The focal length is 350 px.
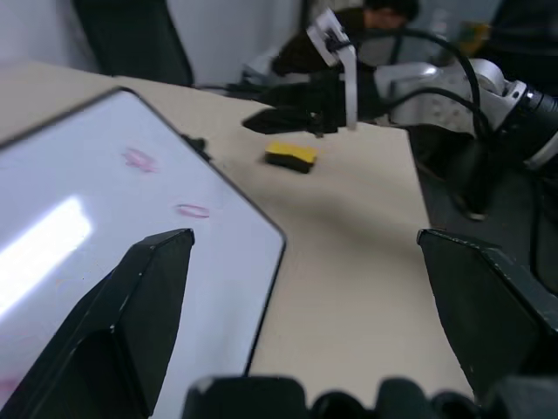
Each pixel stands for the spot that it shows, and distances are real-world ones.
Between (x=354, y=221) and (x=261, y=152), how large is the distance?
17.9 centimetres

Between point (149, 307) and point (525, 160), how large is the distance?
1.176 feet

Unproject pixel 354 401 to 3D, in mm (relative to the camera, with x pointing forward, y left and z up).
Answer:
(54, -12, -30)

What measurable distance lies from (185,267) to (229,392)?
5.2 centimetres

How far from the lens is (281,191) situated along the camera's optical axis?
1.411 ft

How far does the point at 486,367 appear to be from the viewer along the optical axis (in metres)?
0.071

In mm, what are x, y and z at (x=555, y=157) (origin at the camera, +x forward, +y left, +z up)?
(299, -244, 47)

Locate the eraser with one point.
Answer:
[290, 155]

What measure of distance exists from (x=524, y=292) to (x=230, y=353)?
21.2 centimetres

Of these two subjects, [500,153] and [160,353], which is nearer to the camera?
[160,353]

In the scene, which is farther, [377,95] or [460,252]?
[377,95]

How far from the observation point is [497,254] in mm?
74

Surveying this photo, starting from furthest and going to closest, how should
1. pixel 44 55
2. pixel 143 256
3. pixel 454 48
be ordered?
1. pixel 44 55
2. pixel 454 48
3. pixel 143 256

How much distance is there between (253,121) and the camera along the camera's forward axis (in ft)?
1.159

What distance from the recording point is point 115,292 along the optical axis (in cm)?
6.4

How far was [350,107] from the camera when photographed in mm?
322

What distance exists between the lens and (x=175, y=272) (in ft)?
0.287

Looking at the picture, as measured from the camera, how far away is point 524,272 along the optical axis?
6.9 centimetres
